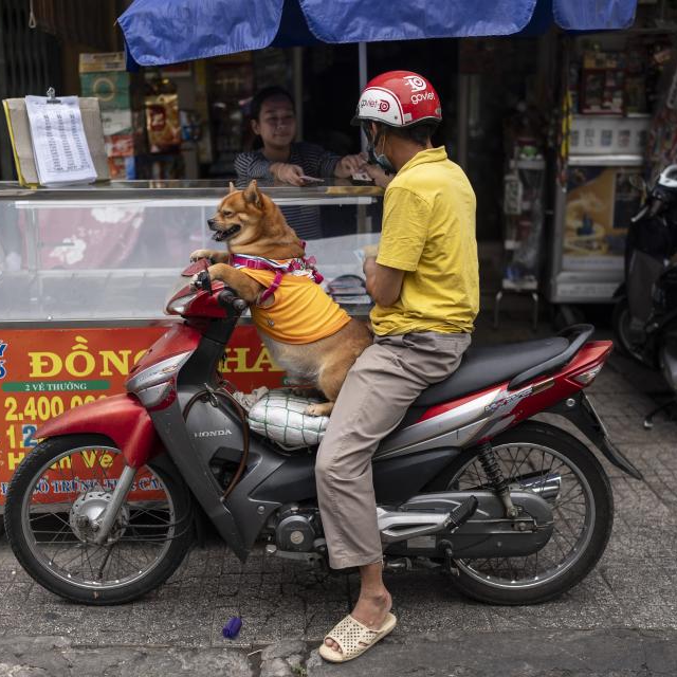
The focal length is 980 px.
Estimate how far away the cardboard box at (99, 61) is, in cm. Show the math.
Opposite edges: (78, 63), (125, 61)
Real size ≈ 32.1 cm
Apparent size = √((125 − 78)² + (63 − 61)²) = 47 px
Distance = focal length × real size ÷ apparent size = 980 × 32.1 ÷ 47 = 669.3 cm
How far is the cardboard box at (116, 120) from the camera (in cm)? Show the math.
Opposite edges: (102, 121), (132, 121)
Real size ≈ 20.8 cm
Apparent size = 132 − 102 = 30 px
Distance = focal length × real size ÷ apparent size = 980 × 20.8 ÷ 30 = 679.5 cm
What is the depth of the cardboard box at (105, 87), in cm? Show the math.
Opposite edges: (80, 90), (130, 90)
Real size ≈ 33.9 cm
Apparent size = 130 − 80 = 50 px
Distance = focal length × real size ÷ apparent size = 980 × 33.9 ÷ 50 = 664.4 cm
